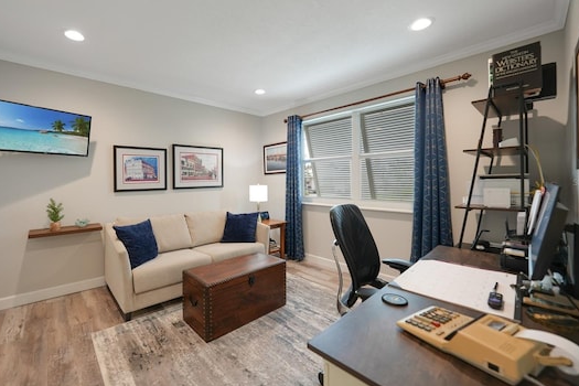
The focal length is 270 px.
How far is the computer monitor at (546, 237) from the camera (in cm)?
95.7
